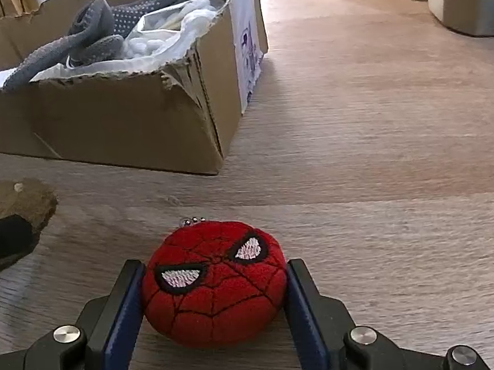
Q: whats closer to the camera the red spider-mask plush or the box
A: The red spider-mask plush.
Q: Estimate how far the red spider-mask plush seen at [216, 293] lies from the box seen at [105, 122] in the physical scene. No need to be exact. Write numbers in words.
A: Four inches.
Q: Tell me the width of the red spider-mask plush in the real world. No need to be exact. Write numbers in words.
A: Two inches.
